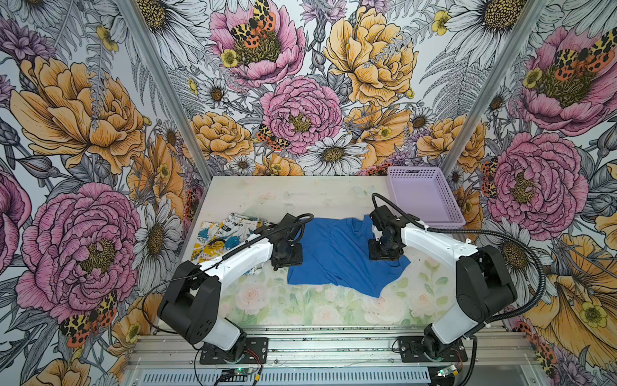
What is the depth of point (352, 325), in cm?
81.3
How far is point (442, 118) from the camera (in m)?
1.034
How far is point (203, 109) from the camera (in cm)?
99.1
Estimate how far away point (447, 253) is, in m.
0.522
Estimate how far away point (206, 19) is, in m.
0.766
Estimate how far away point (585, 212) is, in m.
0.614
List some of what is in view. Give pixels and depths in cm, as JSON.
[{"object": "white slotted cable duct", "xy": [141, 377], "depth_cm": 71.9}]
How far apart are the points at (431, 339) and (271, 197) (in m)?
0.819
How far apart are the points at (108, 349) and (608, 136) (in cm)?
136.6
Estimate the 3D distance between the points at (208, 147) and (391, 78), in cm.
83.8
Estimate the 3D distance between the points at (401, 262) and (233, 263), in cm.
65.2
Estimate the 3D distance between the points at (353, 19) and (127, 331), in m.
1.186
